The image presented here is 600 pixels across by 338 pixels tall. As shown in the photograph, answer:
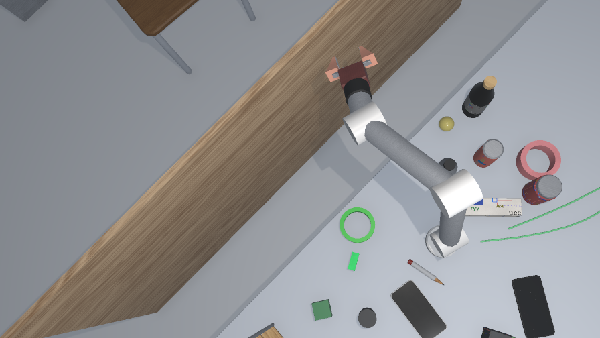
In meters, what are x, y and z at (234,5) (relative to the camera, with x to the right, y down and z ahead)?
(-0.302, -0.758, 2.546)

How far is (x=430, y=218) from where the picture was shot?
60.62 inches

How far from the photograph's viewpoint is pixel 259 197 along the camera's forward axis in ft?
7.25

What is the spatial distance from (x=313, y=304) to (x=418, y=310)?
0.938 feet

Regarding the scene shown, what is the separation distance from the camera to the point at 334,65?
1289mm

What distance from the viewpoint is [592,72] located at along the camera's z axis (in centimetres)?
155.8

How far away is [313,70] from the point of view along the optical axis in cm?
157.2

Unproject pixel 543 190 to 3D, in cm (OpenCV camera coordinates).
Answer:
(61.1, 5.3, 138.2)

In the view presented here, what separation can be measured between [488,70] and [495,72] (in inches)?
0.77

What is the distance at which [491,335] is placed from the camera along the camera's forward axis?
1.39m

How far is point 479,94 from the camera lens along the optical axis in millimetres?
1417

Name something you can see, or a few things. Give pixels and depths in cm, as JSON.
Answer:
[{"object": "jar", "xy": [542, 190], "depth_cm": 138.2}, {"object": "cube", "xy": [322, 309], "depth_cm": 148.7}, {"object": "bottle", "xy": [479, 97], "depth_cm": 142.2}, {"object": "can", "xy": [488, 153], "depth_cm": 142.0}]

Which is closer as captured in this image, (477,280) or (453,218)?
(453,218)

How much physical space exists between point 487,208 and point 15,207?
81.24 inches

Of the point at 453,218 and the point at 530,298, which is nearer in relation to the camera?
the point at 453,218

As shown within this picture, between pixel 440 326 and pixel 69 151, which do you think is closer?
pixel 440 326

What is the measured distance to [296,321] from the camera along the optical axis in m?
1.53

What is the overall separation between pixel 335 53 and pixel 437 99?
89.3 cm
